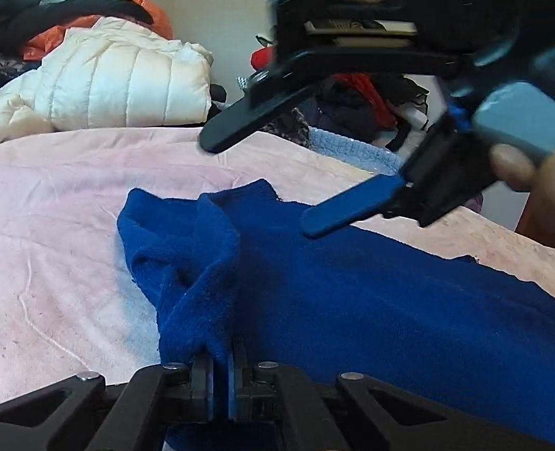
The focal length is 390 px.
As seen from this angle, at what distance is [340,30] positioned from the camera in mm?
136

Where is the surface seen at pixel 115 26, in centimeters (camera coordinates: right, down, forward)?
(-28.7, -38.3, 62.9)

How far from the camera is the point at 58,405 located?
0.243ft

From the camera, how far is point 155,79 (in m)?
0.534

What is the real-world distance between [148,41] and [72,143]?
0.304 metres

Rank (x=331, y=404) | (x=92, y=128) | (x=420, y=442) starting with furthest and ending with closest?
(x=92, y=128), (x=331, y=404), (x=420, y=442)

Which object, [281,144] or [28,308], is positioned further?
[281,144]

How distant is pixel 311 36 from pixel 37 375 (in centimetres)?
17.2

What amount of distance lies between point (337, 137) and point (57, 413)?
3.001 ft

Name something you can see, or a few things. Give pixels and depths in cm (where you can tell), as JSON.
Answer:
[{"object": "blue knit garment", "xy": [406, 303]}, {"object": "white puffer jacket", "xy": [120, 84], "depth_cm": 51.4}]

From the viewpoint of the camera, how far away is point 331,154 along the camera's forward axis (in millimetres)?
905

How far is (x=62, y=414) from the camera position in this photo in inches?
2.56

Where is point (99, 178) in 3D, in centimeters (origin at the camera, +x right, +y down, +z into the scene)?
(-15.8, -4.4, 32.7)

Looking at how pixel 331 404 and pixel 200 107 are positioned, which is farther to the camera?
pixel 200 107

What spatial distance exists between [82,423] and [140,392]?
0.016m

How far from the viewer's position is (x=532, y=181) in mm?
129

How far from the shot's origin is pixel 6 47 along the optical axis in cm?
61.0

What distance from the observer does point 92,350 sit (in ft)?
0.509
